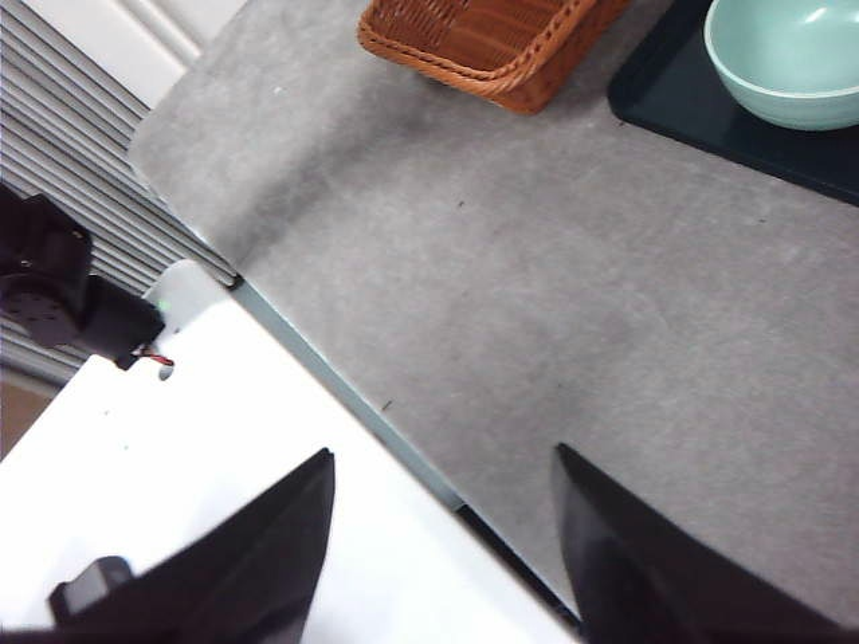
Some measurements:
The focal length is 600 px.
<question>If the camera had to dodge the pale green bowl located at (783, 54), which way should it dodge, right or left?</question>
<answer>Left</answer>
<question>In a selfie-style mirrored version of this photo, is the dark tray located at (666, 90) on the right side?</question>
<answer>No</answer>
